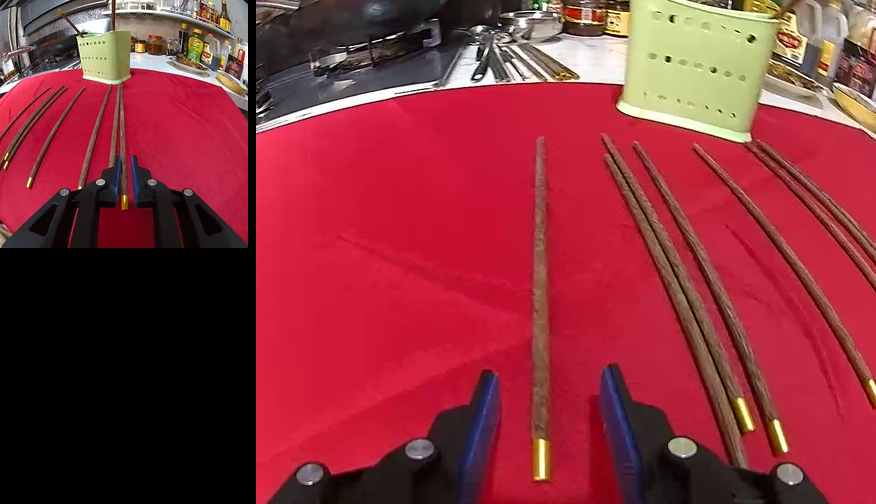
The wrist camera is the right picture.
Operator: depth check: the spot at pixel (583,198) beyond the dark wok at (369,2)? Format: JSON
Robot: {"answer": false}
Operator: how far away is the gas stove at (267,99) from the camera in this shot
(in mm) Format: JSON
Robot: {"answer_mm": 396}
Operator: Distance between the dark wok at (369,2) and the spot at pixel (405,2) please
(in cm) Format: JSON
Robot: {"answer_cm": 6}
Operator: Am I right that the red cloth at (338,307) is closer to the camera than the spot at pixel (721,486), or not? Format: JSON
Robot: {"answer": false}
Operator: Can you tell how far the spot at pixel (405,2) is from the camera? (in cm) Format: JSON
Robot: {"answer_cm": 41}
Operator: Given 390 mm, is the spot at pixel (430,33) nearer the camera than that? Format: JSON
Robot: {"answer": false}
